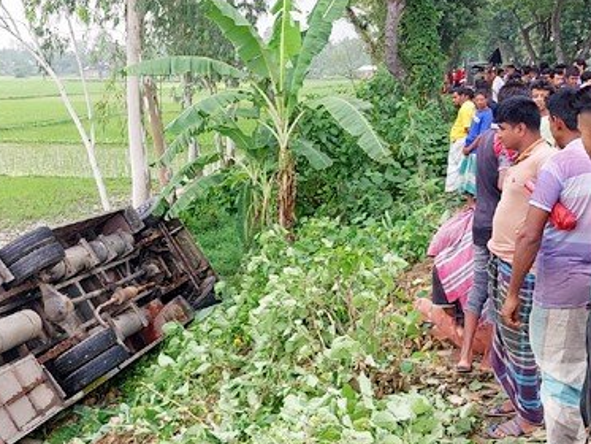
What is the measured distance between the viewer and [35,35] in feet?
49.9

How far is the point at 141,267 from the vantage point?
9.35 m

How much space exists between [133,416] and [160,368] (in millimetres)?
550

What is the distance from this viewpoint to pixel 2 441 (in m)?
6.34

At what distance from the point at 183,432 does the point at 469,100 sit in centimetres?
595

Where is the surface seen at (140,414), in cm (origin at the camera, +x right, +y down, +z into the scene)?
(-110, 137, 590)

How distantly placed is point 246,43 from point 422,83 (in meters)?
13.5

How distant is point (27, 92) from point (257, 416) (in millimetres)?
65919

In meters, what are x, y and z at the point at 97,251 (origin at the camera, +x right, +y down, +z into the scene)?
(-2.03, 0.30, 8.52)

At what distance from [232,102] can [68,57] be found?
9.69m

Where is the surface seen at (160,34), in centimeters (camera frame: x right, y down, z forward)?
(-245, -340, 1515)

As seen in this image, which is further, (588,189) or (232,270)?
(232,270)

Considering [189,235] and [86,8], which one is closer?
[189,235]

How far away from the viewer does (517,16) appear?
129ft

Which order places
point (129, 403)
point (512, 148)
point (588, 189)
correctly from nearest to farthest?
point (588, 189) → point (512, 148) → point (129, 403)

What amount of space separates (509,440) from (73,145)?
88.1 feet

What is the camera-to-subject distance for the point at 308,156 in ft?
31.5

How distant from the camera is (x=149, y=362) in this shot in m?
8.25

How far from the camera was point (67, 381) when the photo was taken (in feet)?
23.5

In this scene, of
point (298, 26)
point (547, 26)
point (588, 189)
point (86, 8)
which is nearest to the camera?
point (588, 189)

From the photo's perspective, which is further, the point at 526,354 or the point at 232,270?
the point at 232,270

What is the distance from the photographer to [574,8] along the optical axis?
35.1m

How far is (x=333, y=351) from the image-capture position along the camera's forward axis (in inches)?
187
